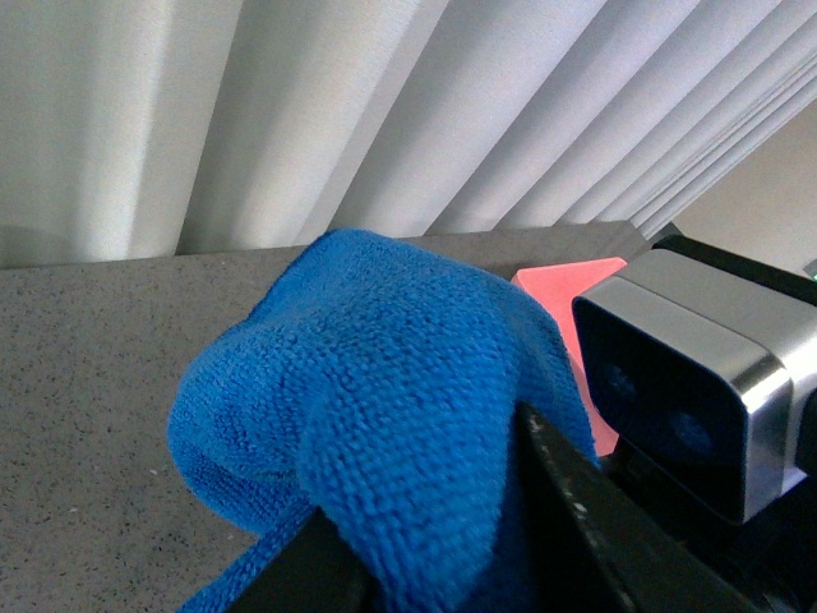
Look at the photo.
Q: How far is the blue towel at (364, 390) laterally from where the fingertips are? In cm, please. Use signs: + is left.
A: 1.5
